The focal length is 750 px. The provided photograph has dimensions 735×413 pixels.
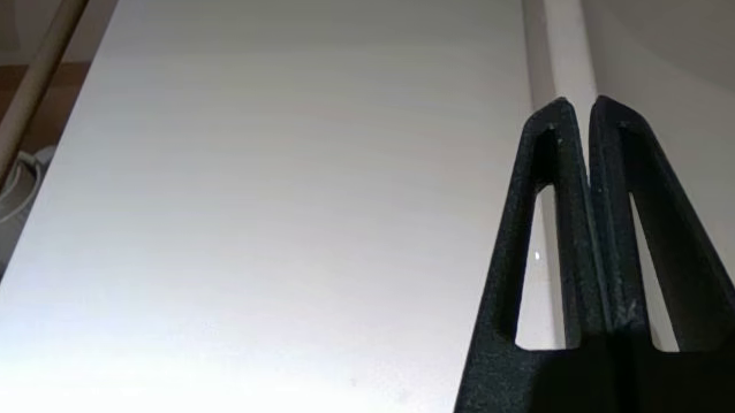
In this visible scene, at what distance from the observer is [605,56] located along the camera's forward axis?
1.106ft

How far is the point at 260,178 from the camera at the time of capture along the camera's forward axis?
33.5 centimetres

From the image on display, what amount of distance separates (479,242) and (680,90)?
15.7cm

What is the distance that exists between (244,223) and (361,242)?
50 mm

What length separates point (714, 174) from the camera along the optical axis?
345 millimetres

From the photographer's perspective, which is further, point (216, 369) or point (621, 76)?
point (621, 76)

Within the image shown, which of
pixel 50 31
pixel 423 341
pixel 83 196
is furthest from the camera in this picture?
pixel 50 31

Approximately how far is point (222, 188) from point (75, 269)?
6.3cm

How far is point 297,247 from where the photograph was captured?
0.31 m

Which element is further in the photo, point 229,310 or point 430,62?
point 430,62

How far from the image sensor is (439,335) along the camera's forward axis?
276 mm

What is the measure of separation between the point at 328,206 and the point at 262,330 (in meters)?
0.06

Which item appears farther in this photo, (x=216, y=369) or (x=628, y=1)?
(x=628, y=1)

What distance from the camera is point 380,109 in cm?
34.9

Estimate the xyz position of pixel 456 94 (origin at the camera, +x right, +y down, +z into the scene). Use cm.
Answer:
(4.2, -5.2, 34.8)

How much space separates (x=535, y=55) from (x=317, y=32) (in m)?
0.12

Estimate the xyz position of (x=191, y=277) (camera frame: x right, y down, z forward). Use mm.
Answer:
(-66, 27, 310)

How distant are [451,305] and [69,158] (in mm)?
186

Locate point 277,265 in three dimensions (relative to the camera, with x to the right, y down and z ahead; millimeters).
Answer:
(-34, 23, 307)

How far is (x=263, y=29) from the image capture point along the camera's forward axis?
39.5cm

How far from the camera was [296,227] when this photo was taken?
0.32 meters

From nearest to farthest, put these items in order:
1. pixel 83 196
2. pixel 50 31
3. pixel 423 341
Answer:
1. pixel 423 341
2. pixel 83 196
3. pixel 50 31

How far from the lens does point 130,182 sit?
34.4 cm
